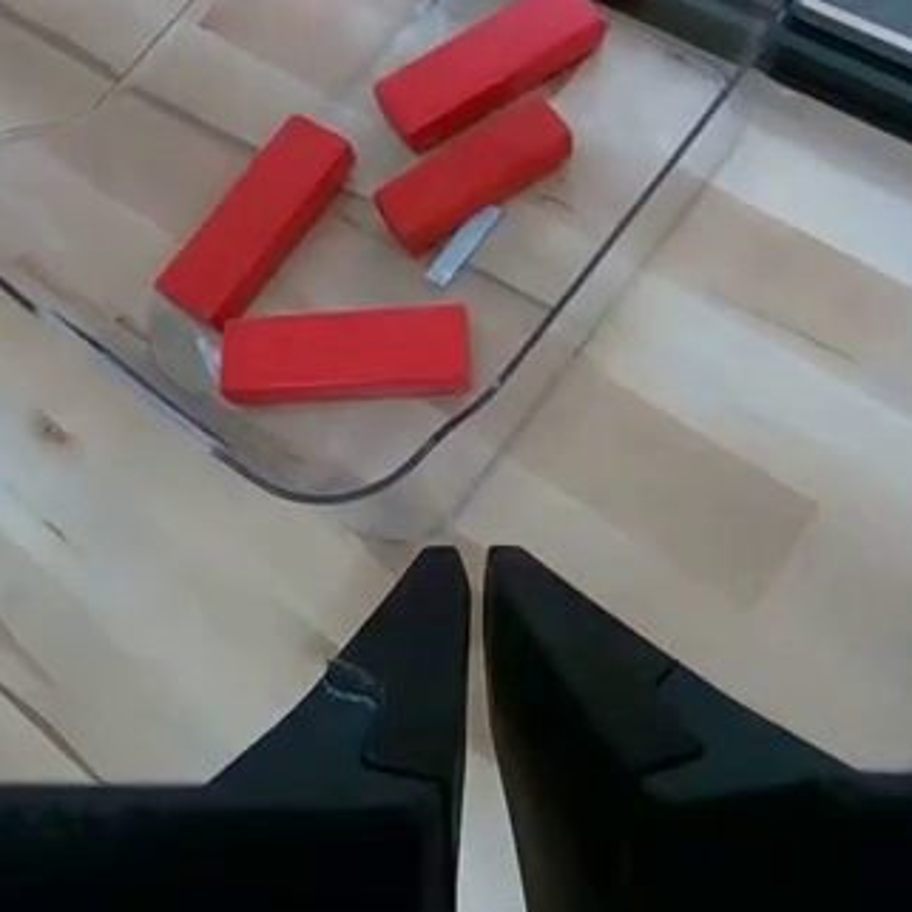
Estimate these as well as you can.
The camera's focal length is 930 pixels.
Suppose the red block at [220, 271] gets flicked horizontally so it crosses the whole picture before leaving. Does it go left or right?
right
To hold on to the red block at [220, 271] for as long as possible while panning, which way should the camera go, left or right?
left
